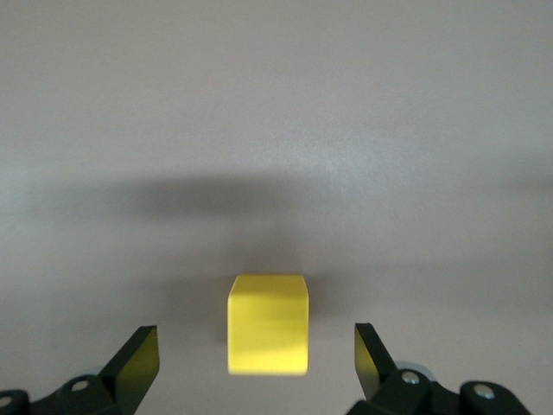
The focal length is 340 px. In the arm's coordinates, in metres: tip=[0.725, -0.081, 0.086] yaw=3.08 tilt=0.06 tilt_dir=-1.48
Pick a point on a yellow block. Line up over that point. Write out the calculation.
Yellow block: pixel (268, 322)
Where the gripper would land: (259, 312)
Gap right in the picture ≈ 0.005 m
Gap up in the picture ≈ -0.005 m
Picture right, in the arm's axes = (cos(yaw), sin(yaw)) = (cos(3.08), sin(3.08)) = (-0.998, 0.062)
Picture up, in the arm's axes = (-sin(yaw), cos(yaw)) = (-0.062, -0.998)
Move = gap right × picture right + gap up × picture up = 0.005 × (-0.998, 0.062) + (-0.005) × (-0.062, -0.998) = (-0.005, 0.005) m
Goal = tip + move = (0.725, -0.081) + (-0.005, 0.005) = (0.720, -0.076) m
Length of the move = √((-0.005)² + 0.005²) = 0.007 m
Lined up already (within 0.02 m)? 0.007 < 0.02, so yes
